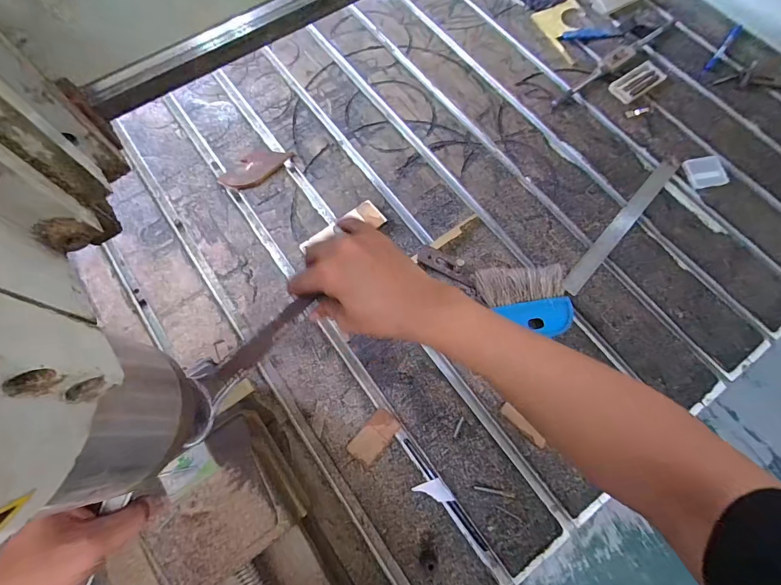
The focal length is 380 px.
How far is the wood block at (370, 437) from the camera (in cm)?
48.2
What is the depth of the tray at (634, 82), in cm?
67.4
